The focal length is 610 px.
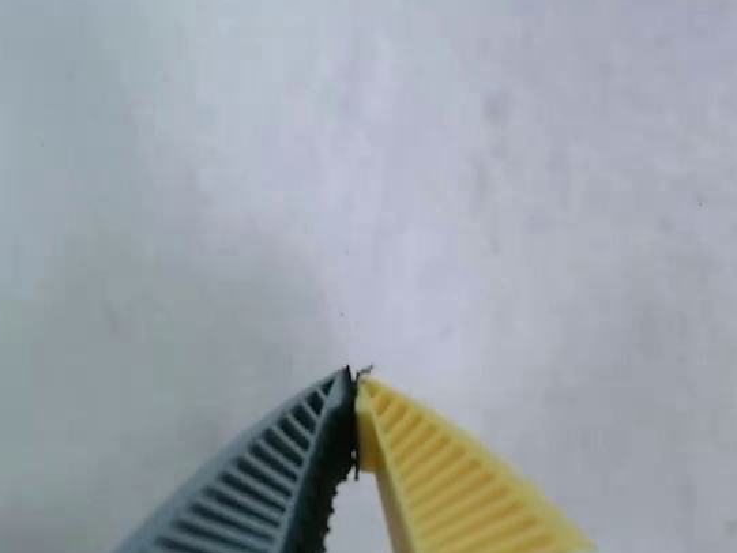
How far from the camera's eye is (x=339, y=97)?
0.592 feet

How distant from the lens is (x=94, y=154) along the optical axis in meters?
0.182

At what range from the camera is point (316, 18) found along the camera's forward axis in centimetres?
18.6

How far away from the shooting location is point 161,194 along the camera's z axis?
179 millimetres

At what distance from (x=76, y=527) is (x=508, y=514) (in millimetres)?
125

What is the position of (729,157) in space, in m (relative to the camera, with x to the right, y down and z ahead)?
(0.102, -0.034, 0.170)

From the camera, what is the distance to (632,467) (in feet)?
0.517

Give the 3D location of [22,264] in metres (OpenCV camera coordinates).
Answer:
(-0.097, -0.003, 0.178)

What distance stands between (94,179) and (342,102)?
74 mm

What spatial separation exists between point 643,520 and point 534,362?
4.8 cm

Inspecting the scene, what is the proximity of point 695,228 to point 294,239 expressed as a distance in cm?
11.1

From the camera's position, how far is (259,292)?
0.563 feet

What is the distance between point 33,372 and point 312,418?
100 mm

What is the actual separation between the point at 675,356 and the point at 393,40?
12.0cm

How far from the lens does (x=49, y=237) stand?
0.587 feet

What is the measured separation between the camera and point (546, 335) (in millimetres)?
165

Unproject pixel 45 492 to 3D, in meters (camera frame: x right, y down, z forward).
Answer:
(-0.085, 0.057, 0.166)

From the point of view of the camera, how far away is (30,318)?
0.175 meters
